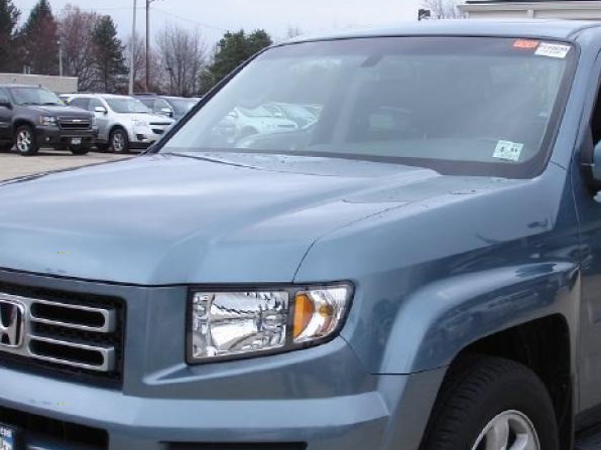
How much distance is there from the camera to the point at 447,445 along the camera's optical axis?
2.90m

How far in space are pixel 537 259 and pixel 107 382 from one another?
1.37 meters

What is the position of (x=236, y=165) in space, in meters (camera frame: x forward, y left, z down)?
(3.85, 0.23, -0.21)

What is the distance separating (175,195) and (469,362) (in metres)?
1.02

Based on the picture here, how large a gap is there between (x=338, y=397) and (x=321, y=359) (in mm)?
104

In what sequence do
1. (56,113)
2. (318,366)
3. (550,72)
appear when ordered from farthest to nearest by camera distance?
1. (56,113)
2. (550,72)
3. (318,366)

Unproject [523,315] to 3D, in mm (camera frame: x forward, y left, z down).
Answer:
(3181, -671, 272)

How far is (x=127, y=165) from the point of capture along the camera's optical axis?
403cm

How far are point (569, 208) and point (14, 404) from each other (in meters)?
1.84

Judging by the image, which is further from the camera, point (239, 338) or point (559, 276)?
point (559, 276)

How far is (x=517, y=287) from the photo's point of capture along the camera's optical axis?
3.17 metres

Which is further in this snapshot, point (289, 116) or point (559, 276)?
point (289, 116)

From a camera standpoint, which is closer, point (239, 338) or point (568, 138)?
point (239, 338)

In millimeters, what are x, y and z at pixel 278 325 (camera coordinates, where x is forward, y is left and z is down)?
(2748, 55, 258)

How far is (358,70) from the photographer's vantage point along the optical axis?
14.0ft

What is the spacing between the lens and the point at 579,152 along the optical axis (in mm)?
3631

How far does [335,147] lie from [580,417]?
4.35 feet

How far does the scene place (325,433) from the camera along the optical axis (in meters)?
2.66

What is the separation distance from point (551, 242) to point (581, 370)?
0.51 metres

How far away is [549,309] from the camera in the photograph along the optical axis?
3.30 m

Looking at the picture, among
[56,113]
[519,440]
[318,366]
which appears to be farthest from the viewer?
[56,113]

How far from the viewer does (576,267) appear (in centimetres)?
347

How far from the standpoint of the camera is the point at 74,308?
2.90m
